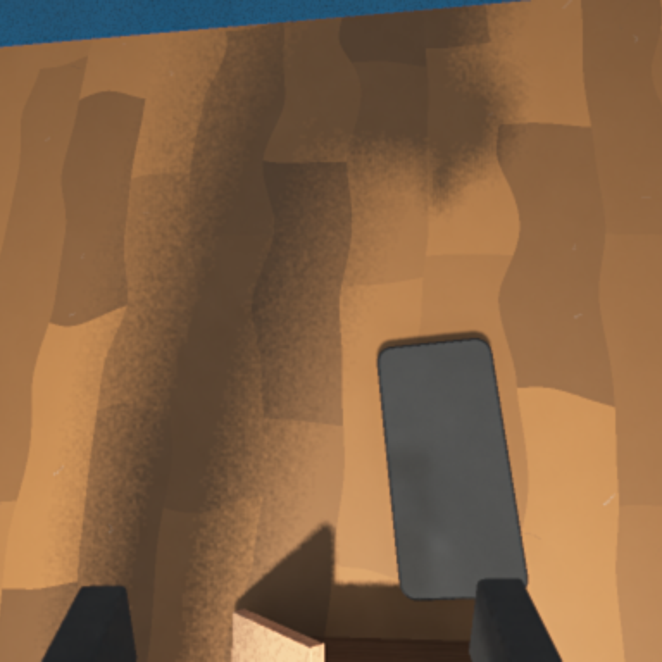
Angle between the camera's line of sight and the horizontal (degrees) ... 74
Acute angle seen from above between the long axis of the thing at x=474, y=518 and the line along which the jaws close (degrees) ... 87
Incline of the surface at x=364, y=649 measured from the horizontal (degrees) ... 90
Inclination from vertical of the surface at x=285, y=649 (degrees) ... 45
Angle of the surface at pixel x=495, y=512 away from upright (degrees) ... 90
